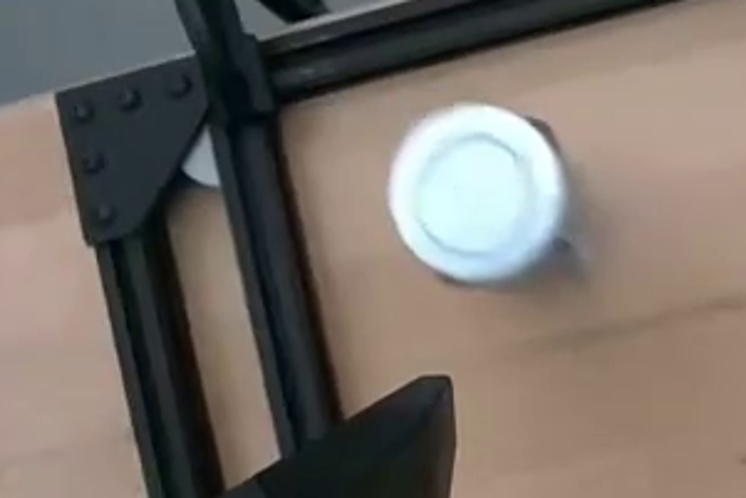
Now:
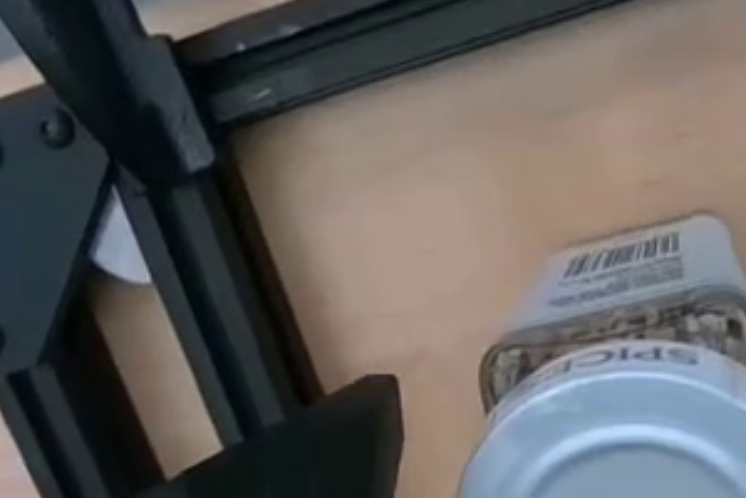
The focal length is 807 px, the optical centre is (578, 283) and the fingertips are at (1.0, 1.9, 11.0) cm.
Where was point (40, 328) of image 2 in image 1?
[140, 210]
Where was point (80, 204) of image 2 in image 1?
[184, 132]
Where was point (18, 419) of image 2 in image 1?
[109, 272]
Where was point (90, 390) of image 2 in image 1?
[160, 262]
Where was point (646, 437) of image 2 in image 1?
[484, 132]
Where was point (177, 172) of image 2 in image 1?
[250, 110]
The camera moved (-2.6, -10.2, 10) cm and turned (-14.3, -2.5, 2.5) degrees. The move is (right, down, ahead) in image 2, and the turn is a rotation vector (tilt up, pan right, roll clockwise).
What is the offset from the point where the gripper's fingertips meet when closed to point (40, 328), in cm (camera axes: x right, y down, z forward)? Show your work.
In image 1: (140, 210)
Lens distortion: small
Corrected for the turn = (140, 210) rotated by (14.3, 2.5, -2.5) degrees = (156, 22)
Shift in y = 22 - 328 = -306 px
Pixels from centre = 22 - 283 = -261 px
Depth = (focal length * move down - pixels from centre * move ahead) / shift = (807 * (-10.2) - (-261) * 10) / (-306) = (-8231.4 - (-2610)) / (-306) = -5621.4 / (-306) = 18.4 cm
Right of the camera = (x - centre x) * depth / focal length = (40 - 578) * 18.4 / 807 = -12.3 cm
Down from the camera = (y - centre y) * depth / focal length = (328 - 283) * 18.4 / 807 = 1.0 cm
Offset = (right, down, depth) - fingertips = (-12.3, 1.0, 18.4) - (1.0, 1.9, 11.0) = (-13.3, -0.9, 7.4) cm
Between the fingers? no
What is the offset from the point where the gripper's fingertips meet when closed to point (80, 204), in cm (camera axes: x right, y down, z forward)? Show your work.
In image 1: (184, 132)
Lens distortion: small
Corrected for the turn = (184, 132) rotated by (14.3, 2.5, -2.5) degrees = (187, -67)
Shift in y = -67 - 204 = -271 px
Pixels from centre = -67 - 283 = -350 px
Depth = (focal length * move down - pixels from centre * move ahead) / shift = (807 * (-10.2) - (-350) * 10) / (-271) = (-8231.4 - (-3500)) / (-271) = -4731.4 / (-271) = 17.5 cm
Right of the camera = (x - centre x) * depth / focal length = (80 - 578) * 17.5 / 807 = -10.8 cm
Down from the camera = (y - centre y) * depth / focal length = (204 - 283) * 17.5 / 807 = -1.7 cm
Offset = (right, down, depth) - fingertips = (-10.8, -1.7, 17.5) - (1.0, 1.9, 11.0) = (-11.8, -3.6, 6.5) cm
Between the fingers? no
